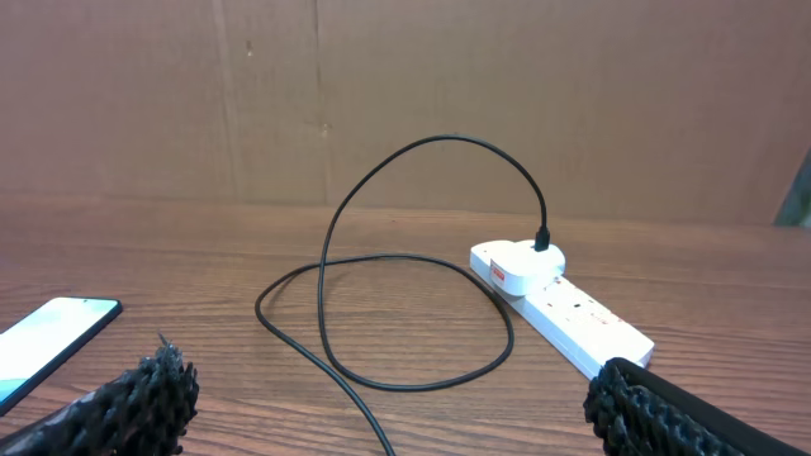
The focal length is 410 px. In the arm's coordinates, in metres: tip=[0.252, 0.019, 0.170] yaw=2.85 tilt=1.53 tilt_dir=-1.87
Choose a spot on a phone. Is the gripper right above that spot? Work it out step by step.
Phone: pixel (57, 328)
Where the gripper would land: below the image
Error right in the image ≈ -0.309 m
Error up in the image ≈ 0.215 m
Image right, in the arm's axes = (cos(yaw), sin(yaw)) = (cos(2.85), sin(2.85)) = (-0.958, 0.287)
Image up, in the arm's axes = (-sin(yaw), cos(yaw)) = (-0.287, -0.958)
Move = error right * image right + error up * image up = -0.309 * (-0.958, 0.287) + 0.215 * (-0.287, -0.958) = (0.234, -0.295) m
New position = tip + move = (0.252, 0.019) + (0.234, -0.295) = (0.486, -0.276) m
Length of the move = sqrt(0.234^2 + (-0.295)^2) = 0.377 m
Lined up (within 0.02 m)? 0.377 >= 0.02, so no
